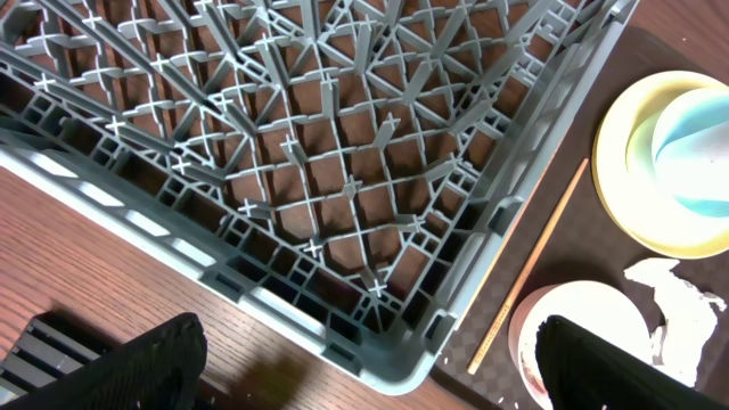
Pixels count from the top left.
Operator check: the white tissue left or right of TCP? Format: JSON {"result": "right"}
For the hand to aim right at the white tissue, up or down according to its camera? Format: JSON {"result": "down"}
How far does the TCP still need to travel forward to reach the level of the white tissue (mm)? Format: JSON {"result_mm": 191}
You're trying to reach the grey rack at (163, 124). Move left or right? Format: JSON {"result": "left"}
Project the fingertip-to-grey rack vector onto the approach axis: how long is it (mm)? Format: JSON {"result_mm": 260}
